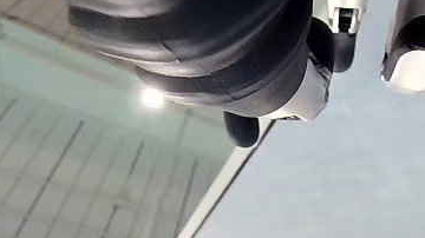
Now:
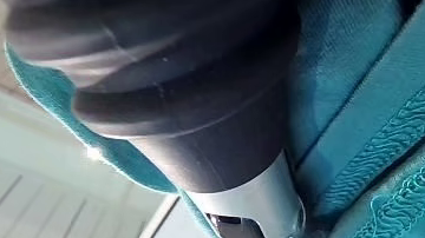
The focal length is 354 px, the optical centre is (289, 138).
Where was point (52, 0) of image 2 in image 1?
moved
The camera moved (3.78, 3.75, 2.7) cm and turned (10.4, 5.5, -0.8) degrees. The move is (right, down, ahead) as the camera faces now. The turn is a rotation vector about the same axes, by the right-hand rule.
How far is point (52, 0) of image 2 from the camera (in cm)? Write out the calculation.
Same point in image 1: it moved, so can't triangulate
Depth by eye ~ 9.2 cm
